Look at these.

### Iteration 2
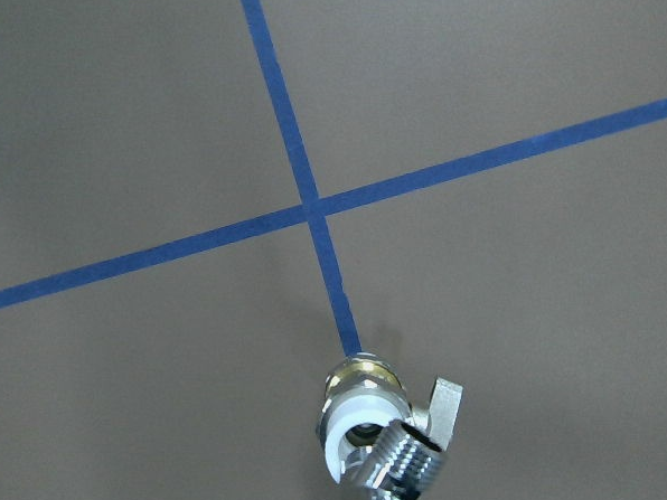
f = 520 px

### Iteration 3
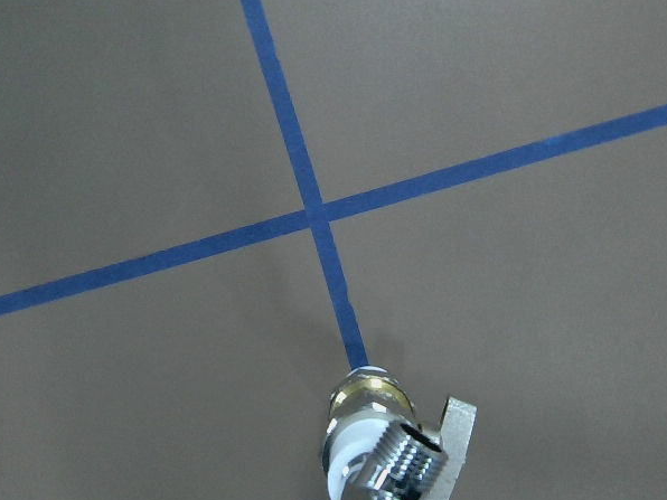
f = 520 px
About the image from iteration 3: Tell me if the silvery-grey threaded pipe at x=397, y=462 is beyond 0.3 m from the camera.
No
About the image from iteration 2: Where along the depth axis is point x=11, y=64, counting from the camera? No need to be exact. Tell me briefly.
The range from the camera to point x=11, y=64 is 0.29 m.
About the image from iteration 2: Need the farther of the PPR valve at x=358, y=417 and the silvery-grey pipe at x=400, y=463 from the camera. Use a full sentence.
Of the PPR valve at x=358, y=417 and the silvery-grey pipe at x=400, y=463, the more remote from the camera is the PPR valve.
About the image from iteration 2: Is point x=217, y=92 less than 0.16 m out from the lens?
No
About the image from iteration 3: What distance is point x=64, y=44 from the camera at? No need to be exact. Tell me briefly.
The camera is separated from point x=64, y=44 by 0.27 m.
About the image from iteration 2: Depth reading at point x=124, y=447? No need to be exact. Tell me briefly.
The distance from the camera to point x=124, y=447 is 0.30 m.
